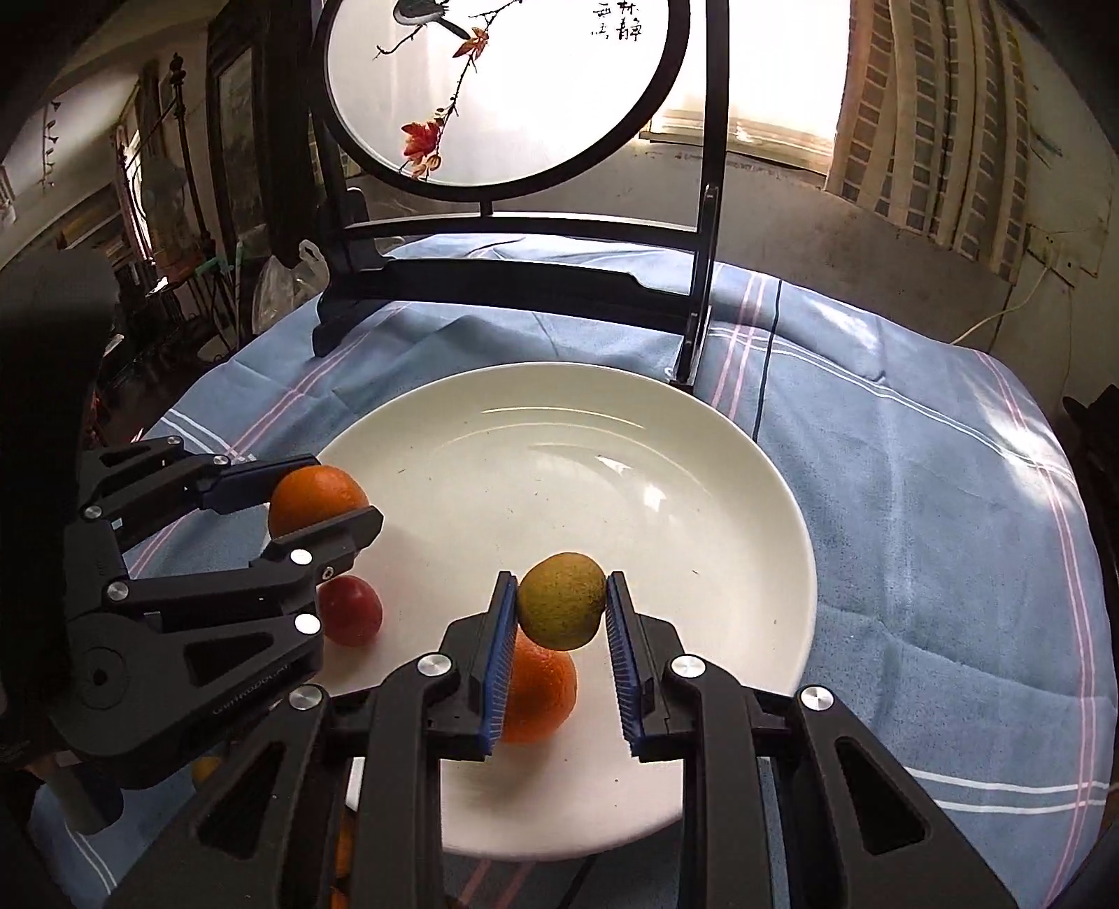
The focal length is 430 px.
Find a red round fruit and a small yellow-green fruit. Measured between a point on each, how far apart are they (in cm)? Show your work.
Red round fruit: at (350, 610), depth ≈ 15.4 cm
Small yellow-green fruit: at (564, 607), depth ≈ 10.6 cm
Difference in the image plane ≈ 8.9 cm
Depth difference = 15.4 - 10.6 = 4.8 cm
Total distance = sqrt(difference in the image plane^2 + depth difference^2) = sqrt(8.9^2 + 4.8^2) = 10.1 cm
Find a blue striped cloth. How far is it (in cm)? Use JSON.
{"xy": [910, 490], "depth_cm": 22.1}
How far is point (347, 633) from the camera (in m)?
0.153
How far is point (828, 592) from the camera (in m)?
0.183
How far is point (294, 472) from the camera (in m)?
0.150
